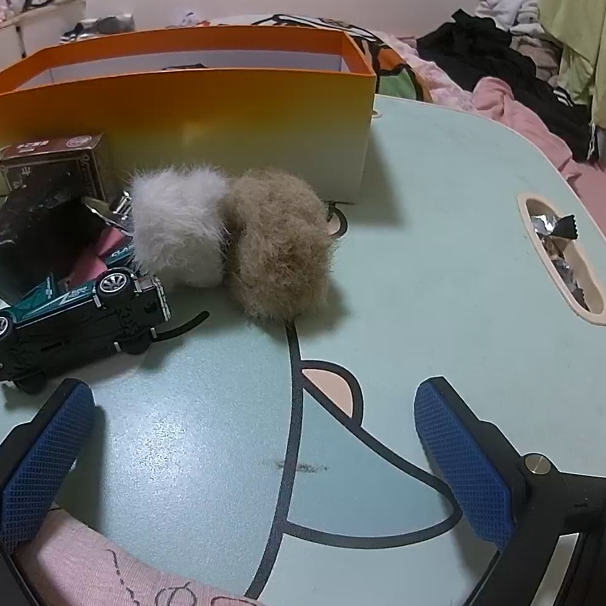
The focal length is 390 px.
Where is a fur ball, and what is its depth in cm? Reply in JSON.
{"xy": [276, 221], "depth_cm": 12.7}
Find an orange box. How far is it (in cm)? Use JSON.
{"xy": [248, 96], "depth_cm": 15.8}
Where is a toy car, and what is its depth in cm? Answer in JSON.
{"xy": [54, 331], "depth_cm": 11.3}
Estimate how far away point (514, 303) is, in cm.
14.6
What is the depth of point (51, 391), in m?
0.12
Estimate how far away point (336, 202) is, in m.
0.20
